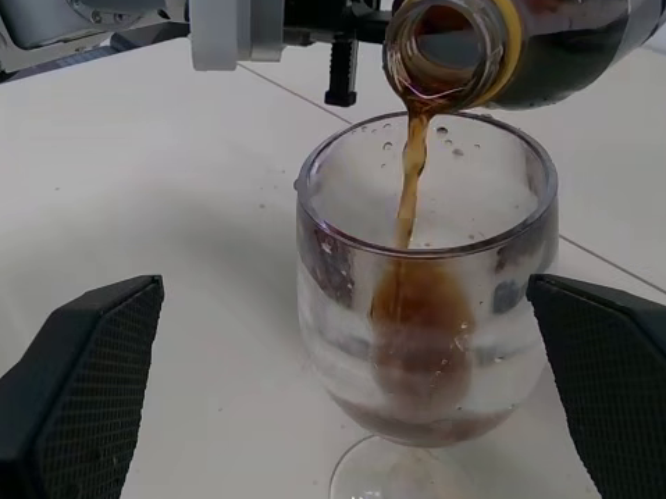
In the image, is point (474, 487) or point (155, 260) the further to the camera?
point (155, 260)

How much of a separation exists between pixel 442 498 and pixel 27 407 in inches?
8.36

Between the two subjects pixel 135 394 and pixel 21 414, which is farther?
pixel 135 394

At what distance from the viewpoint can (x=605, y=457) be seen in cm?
8.4

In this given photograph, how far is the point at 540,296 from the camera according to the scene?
0.104 metres

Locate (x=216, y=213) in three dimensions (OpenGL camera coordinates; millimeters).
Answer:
(-87, 27, -399)

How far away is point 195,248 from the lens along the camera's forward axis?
36.7 cm

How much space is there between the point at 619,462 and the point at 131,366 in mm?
72

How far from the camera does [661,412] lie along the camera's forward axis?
0.071 meters

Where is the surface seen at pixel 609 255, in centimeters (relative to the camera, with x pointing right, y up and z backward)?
(17.0, -0.3, -35.1)

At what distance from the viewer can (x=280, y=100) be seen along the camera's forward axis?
542 mm

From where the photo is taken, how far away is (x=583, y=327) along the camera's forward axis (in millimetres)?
89

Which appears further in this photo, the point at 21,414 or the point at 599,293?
the point at 599,293

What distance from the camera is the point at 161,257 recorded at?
1.180 ft

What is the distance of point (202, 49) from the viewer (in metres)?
0.177

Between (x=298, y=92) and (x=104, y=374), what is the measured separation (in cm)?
50.9

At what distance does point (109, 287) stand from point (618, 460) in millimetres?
82

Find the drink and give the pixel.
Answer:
(409, 178)
